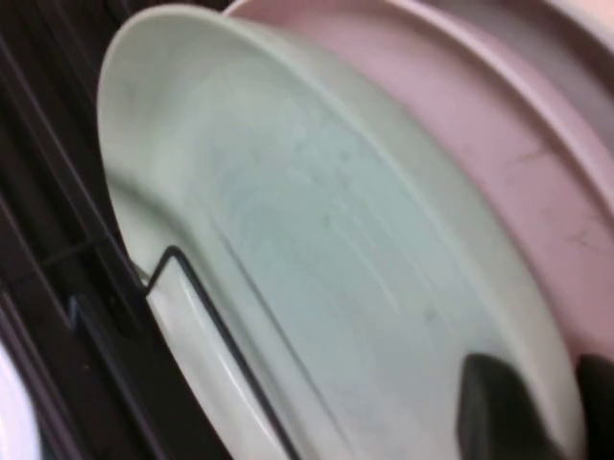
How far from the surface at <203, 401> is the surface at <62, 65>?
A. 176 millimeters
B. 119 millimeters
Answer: A. 176 millimeters
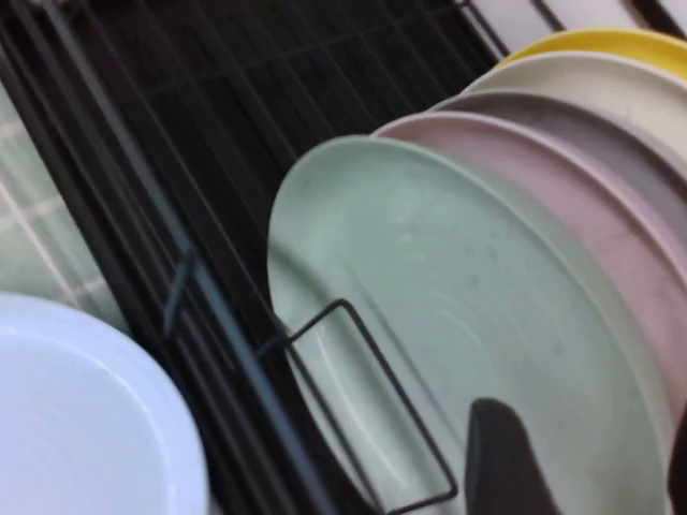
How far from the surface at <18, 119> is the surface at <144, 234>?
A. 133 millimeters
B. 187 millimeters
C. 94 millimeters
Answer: C. 94 millimeters
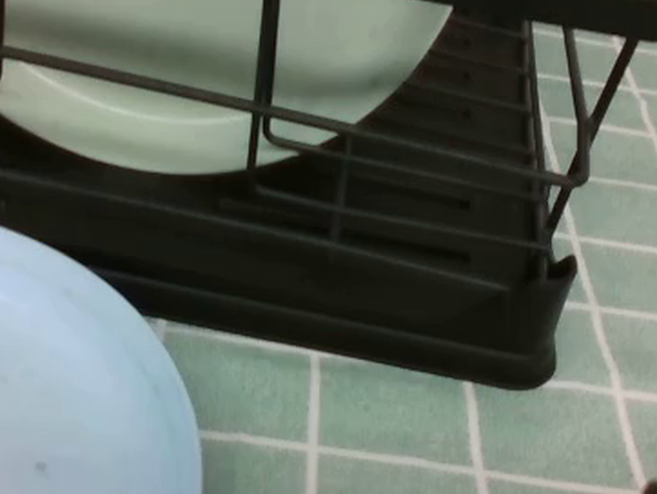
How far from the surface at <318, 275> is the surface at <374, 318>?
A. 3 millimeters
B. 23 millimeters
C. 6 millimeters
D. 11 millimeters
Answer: B. 23 millimeters
